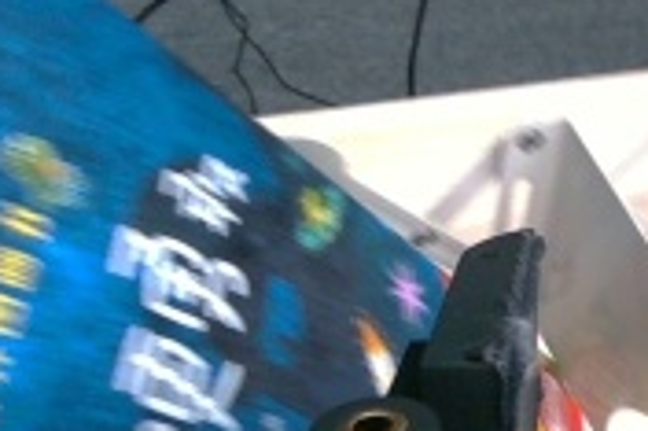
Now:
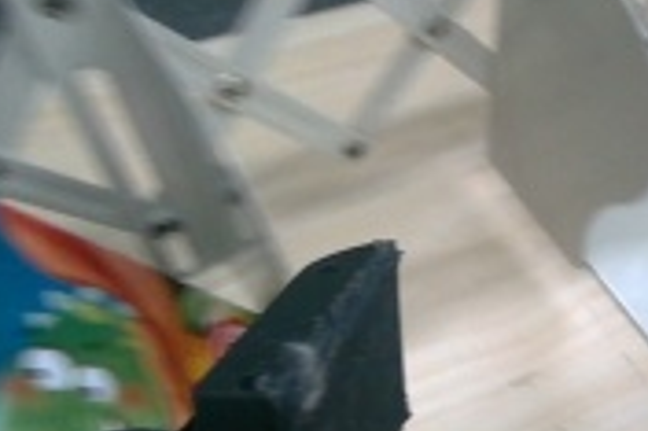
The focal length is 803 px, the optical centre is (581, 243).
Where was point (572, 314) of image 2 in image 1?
out of view
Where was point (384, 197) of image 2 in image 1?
hidden
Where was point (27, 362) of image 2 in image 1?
hidden
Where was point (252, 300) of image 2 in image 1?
[534, 339]
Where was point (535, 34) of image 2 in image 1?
out of view
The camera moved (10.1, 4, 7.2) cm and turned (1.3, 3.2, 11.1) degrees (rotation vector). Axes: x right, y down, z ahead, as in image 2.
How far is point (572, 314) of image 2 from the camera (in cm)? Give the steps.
Match in image 1: out of view, so can't triangulate
Depth ≈ 34.8 cm
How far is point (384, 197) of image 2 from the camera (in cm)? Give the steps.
Match in image 1: hidden, so can't triangulate
Depth ≈ 37.6 cm
